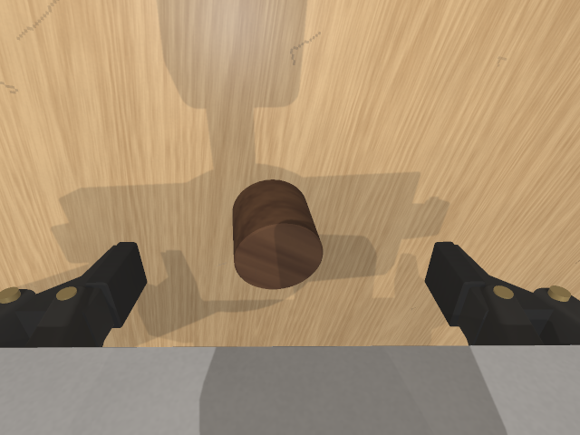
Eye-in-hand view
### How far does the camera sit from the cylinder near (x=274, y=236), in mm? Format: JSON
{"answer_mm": 107}

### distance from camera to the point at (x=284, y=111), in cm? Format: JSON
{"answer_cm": 11.3}

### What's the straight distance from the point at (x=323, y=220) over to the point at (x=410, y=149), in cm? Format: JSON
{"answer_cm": 4.7}

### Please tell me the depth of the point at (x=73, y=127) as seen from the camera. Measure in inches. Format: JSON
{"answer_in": 4.1}

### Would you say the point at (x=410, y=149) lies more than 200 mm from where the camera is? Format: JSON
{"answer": false}

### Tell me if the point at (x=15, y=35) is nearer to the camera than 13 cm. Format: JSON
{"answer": true}

